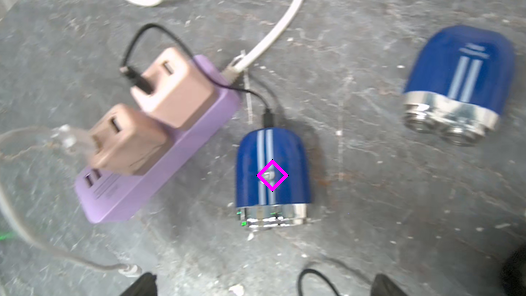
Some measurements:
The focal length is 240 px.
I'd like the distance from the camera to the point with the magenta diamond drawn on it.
About 17.1 centimetres.
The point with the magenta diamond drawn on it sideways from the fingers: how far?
Right by 0.2 centimetres.
